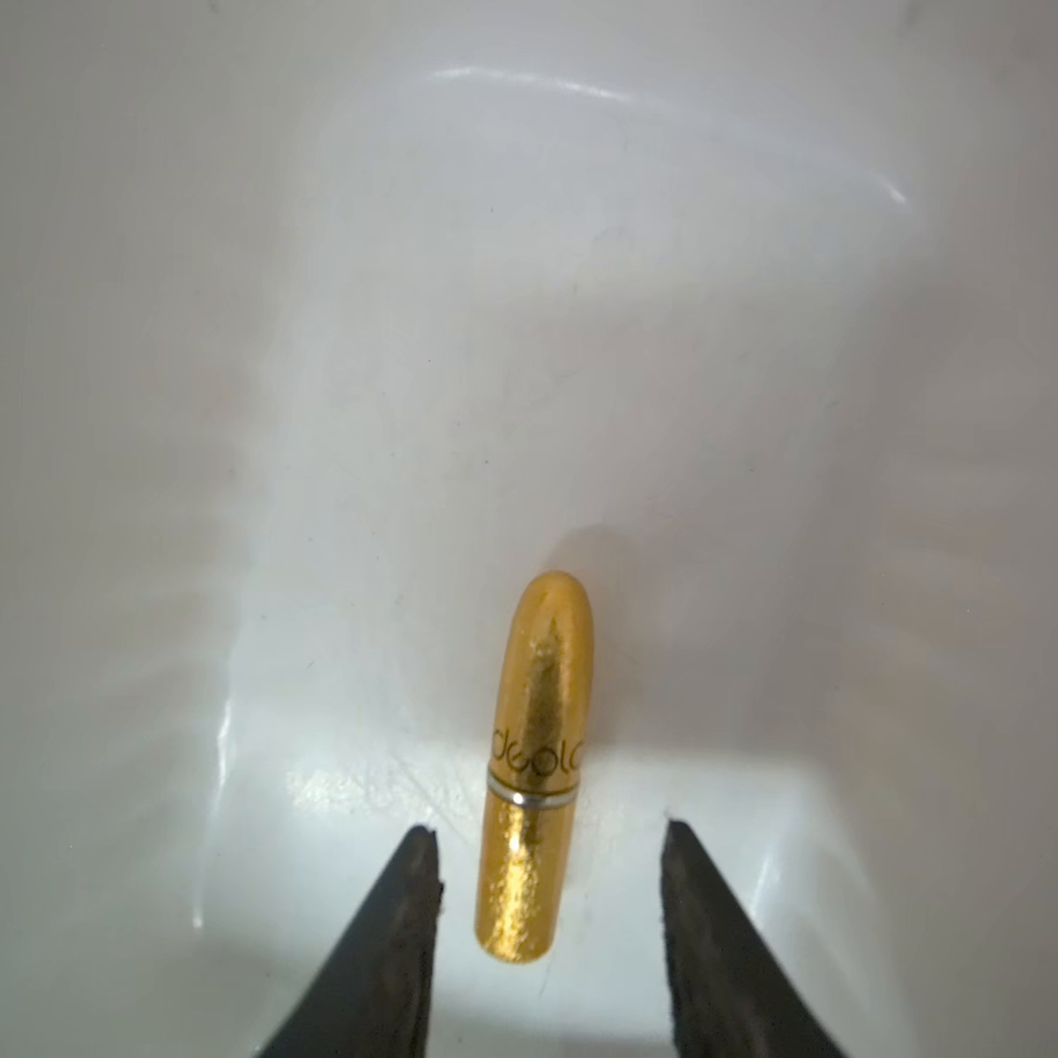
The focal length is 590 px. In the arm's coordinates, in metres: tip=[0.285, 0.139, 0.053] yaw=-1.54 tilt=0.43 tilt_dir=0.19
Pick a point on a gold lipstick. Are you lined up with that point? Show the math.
Gold lipstick: at (525, 821)
Going straight down, the gripper lands at: (569, 790)
Error right in the picture ≈ -0.009 m
Error up in the picture ≈ -0.006 m
Picture right, in the arm's axes = (cos(yaw), sin(yaw)) = (cos(-1.54), sin(-1.54)) = (0.031, -1.000)
Picture up, in the arm's axes = (-sin(yaw), cos(yaw)) = (1.000, 0.031)
Move = error right * picture right + error up * picture up = -0.009 * (0.031, -1.000) + (-0.006) * (1.000, 0.031) = (-0.006, 0.009) m
New position = tip + move = (0.285, 0.139) + (-0.006, 0.009) = (0.279, 0.148) m
Distance to move = sqrt((-0.006)^2 + 0.009^2) = 0.011 m
Lined up (within 0.02 m)? 0.011 < 0.02, so yes
